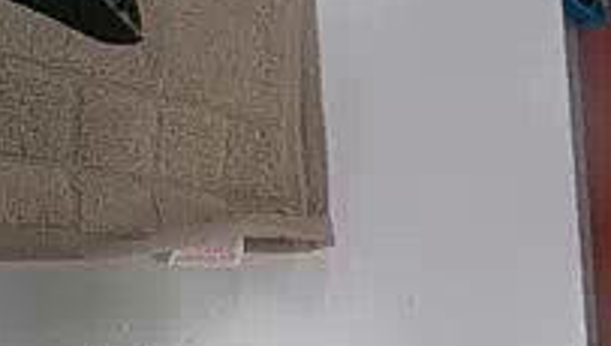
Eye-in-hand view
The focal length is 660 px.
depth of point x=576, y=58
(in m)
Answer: About 2.005 metres.
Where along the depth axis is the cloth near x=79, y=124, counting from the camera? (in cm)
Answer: About 22.8 centimetres.
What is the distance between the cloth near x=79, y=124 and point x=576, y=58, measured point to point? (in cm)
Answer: Around 204.0 centimetres, point to point.
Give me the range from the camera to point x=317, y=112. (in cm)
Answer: About 28.1 centimetres.
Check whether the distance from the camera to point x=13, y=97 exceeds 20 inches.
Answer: No
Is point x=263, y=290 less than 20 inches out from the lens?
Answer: Yes
